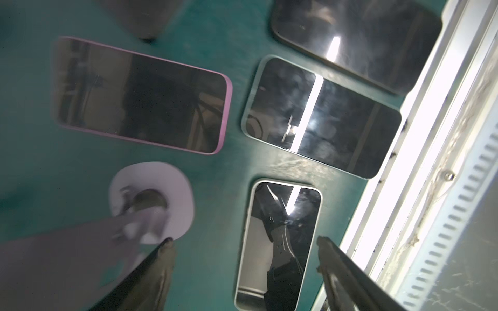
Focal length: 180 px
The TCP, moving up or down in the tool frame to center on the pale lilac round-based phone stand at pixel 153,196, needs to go 27 millimeters down.
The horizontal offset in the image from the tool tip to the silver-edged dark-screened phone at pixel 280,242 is 39 millimeters right.
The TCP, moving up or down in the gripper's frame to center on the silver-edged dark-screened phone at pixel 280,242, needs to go 84 millimeters down.
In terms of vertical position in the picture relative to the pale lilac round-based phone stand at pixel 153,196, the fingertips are further down.
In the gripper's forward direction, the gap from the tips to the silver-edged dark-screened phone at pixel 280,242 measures 69 millimeters.
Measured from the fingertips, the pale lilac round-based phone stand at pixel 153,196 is 120 millimeters away.
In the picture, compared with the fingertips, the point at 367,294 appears lower.
